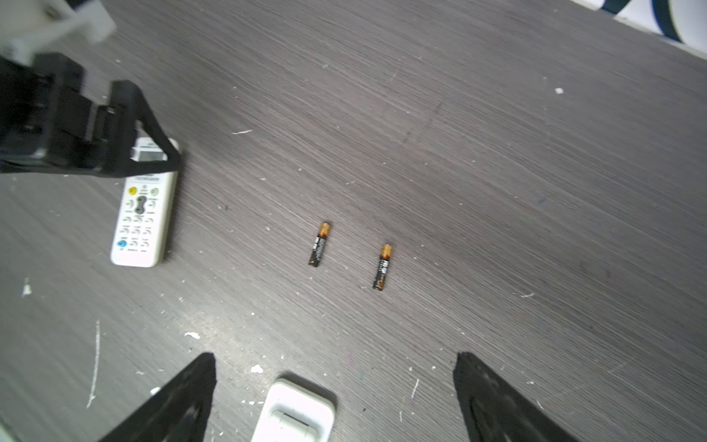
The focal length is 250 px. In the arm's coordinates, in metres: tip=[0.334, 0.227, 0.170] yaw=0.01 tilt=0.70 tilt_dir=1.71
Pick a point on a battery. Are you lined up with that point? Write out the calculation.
Battery: pixel (386, 251)
Going straight down, the gripper lands at: (351, 314)
Error right in the picture ≈ 0.037 m
Error up in the picture ≈ 0.058 m
Picture right, in the arm's axes = (cos(yaw), sin(yaw)) = (cos(0.01), sin(0.01)) = (1.000, 0.010)
Picture up, in the arm's axes = (-sin(yaw), cos(yaw)) = (-0.010, 1.000)
Move = error right · picture right + error up · picture up = 0.037 · (1.000, 0.010) + 0.058 · (-0.010, 1.000) = (0.036, 0.058) m
Target = tip + move = (0.334, 0.227) + (0.036, 0.058) = (0.370, 0.285) m
Distance to move = √(0.036² + 0.058²) = 0.068 m
Lined up (within 0.02 m)? 0.068 ≥ 0.02, so no
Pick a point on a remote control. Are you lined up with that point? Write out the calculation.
Remote control: pixel (148, 192)
Going straight down, the gripper lands at: (351, 314)
Error right in the picture ≈ -0.214 m
Error up in the picture ≈ 0.117 m
Picture right, in the arm's axes = (cos(yaw), sin(yaw)) = (cos(0.01), sin(0.01)) = (1.000, 0.010)
Picture up, in the arm's axes = (-sin(yaw), cos(yaw)) = (-0.010, 1.000)
Move = error right · picture right + error up · picture up = -0.214 · (1.000, 0.010) + 0.117 · (-0.010, 1.000) = (-0.215, 0.115) m
Target = tip + move = (0.334, 0.227) + (-0.215, 0.115) = (0.119, 0.342) m
Distance to move = √((-0.215)² + 0.115²) = 0.244 m
Lined up (within 0.02 m)? 0.244 ≥ 0.02, so no
